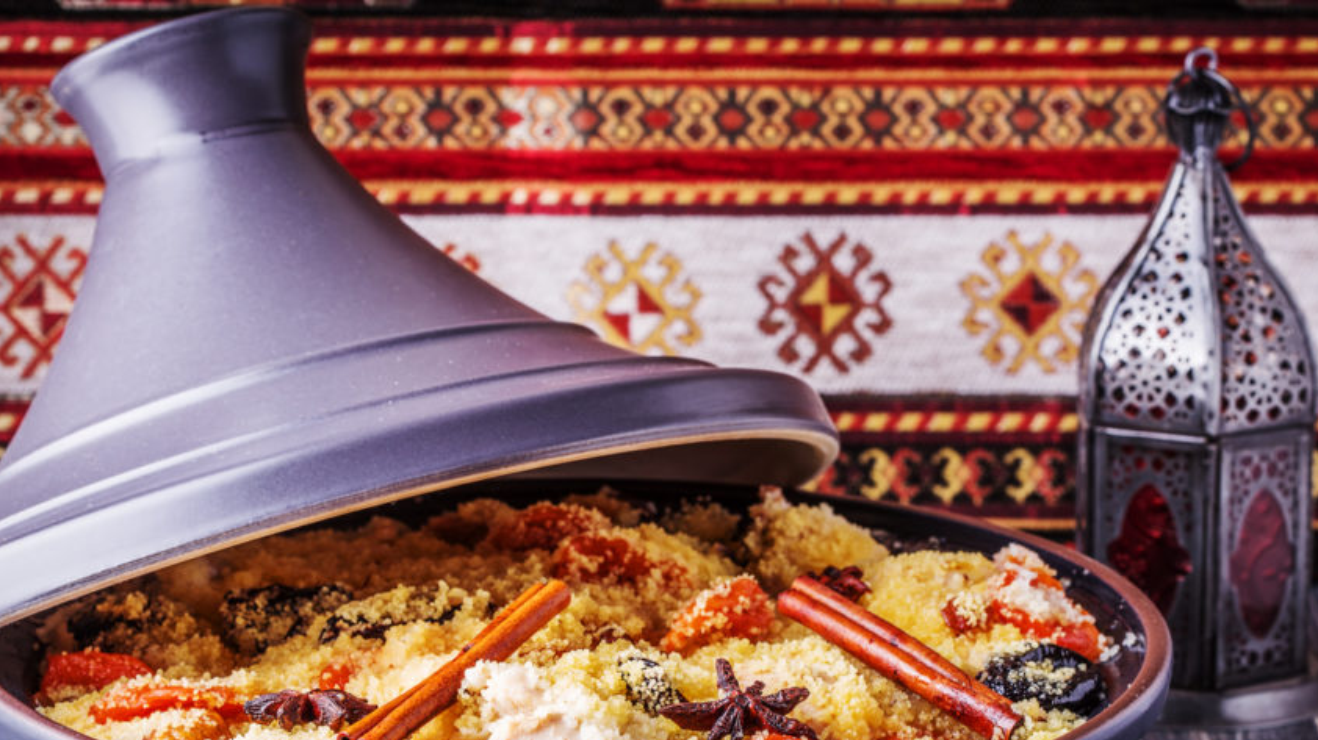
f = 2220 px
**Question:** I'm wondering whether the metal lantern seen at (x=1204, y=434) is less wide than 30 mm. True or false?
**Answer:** False

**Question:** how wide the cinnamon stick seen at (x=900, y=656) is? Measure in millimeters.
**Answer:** 11 mm

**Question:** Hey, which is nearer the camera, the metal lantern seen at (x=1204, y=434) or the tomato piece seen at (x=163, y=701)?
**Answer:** The tomato piece

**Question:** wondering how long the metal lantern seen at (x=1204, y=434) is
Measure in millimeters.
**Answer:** 210 mm

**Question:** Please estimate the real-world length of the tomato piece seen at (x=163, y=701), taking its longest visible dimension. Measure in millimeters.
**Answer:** 35 mm

